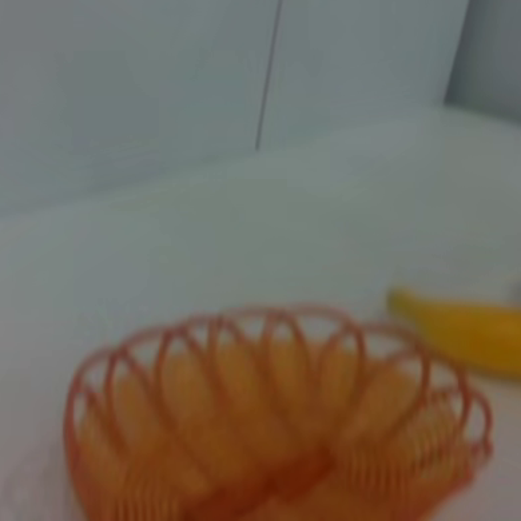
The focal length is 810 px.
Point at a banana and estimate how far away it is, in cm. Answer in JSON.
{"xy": [505, 341], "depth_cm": 41.4}
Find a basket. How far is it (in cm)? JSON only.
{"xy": [265, 428], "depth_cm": 33.8}
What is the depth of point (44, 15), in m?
0.50
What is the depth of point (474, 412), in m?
0.39
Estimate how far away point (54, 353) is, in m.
0.40
